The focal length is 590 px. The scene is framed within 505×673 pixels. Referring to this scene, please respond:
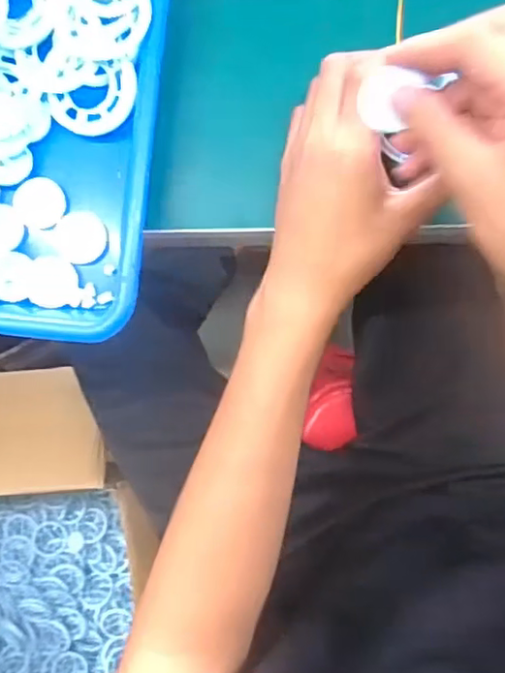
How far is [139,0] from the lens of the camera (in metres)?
0.354

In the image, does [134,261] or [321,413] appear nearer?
[134,261]

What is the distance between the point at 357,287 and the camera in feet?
1.086

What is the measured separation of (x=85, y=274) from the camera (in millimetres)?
379

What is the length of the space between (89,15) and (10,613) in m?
0.962

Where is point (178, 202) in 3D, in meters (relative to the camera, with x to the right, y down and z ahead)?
(-0.049, -0.090, 0.396)

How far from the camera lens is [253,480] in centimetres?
34.8

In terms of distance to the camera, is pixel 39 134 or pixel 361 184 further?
pixel 39 134

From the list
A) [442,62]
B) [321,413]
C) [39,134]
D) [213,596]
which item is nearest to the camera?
[442,62]

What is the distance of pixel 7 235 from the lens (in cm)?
37.9

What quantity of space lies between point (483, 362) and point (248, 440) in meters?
0.298

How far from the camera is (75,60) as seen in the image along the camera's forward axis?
0.365 m

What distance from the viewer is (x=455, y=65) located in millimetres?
249

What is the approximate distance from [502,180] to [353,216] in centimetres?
8.6

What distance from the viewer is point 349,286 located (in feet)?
1.079

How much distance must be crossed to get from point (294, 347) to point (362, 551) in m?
0.219

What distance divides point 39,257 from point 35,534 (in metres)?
0.757

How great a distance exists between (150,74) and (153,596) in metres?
0.312

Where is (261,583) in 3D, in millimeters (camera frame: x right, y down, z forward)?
(6, 152, 371)

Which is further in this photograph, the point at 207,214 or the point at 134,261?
the point at 207,214

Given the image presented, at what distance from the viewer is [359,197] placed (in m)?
0.309

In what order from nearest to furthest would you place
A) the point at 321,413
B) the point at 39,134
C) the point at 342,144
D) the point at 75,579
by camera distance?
the point at 342,144 → the point at 39,134 → the point at 321,413 → the point at 75,579

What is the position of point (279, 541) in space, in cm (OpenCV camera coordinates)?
(1.7, 12.8, 37.4)
